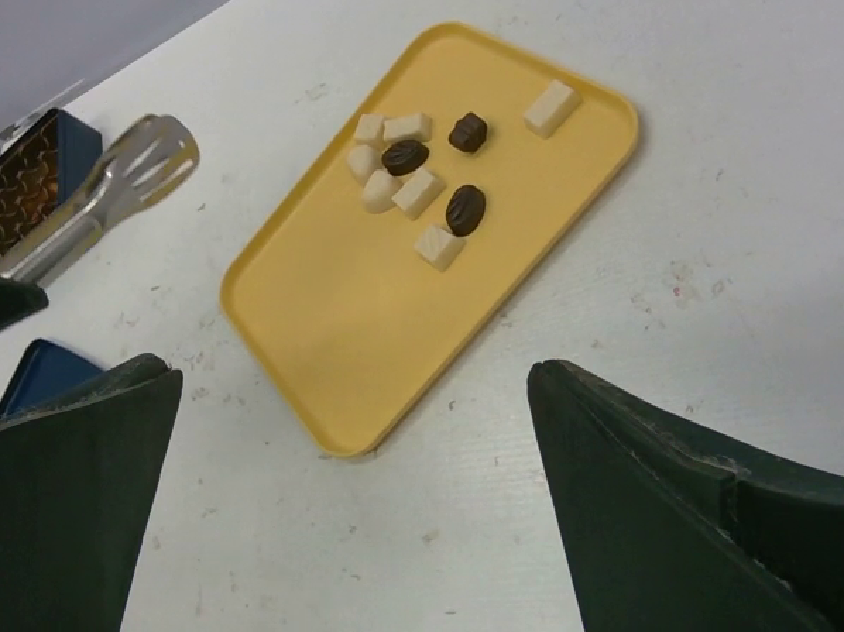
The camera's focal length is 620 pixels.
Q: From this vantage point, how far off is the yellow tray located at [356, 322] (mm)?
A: 455 mm.
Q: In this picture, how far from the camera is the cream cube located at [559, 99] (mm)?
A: 406 mm.
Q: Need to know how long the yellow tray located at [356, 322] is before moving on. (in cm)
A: 31 cm.
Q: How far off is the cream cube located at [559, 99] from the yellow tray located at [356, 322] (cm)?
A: 21 cm.
